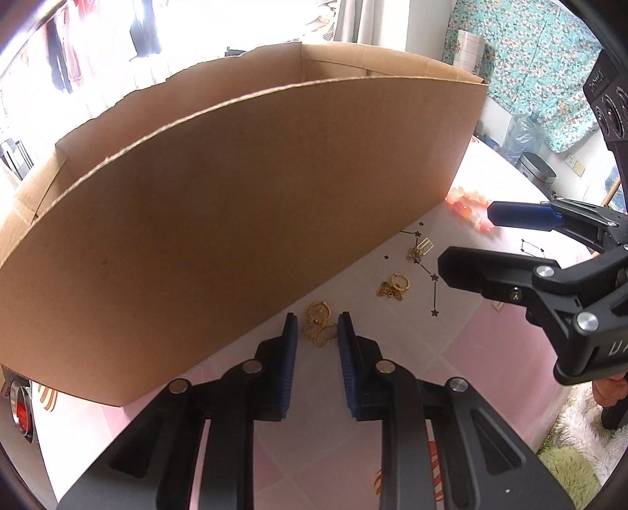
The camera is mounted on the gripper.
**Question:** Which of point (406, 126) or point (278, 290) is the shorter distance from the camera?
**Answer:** point (406, 126)

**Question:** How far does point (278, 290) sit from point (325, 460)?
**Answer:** around 8.8 cm

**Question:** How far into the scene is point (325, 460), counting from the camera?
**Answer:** around 8.7 cm

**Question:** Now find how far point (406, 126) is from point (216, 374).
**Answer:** around 14.5 cm

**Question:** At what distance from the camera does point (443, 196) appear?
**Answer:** around 17.4 cm

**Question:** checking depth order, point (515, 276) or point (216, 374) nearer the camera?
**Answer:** point (515, 276)

